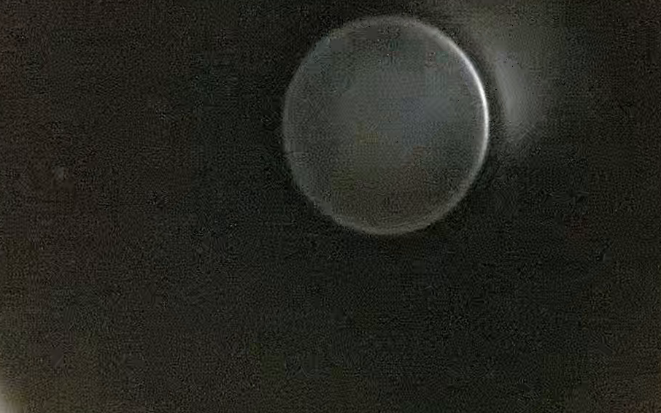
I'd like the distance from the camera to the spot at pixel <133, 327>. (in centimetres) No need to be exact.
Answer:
7 cm from the camera.
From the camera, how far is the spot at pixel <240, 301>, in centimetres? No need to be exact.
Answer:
Estimated at 9 cm.
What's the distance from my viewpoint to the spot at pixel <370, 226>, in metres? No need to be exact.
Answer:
Around 0.14 m.
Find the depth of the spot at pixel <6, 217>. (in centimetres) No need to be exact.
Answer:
It's about 6 cm away.
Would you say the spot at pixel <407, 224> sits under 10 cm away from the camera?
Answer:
No
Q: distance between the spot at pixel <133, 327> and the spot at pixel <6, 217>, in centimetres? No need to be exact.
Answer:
I'd say 2 cm.
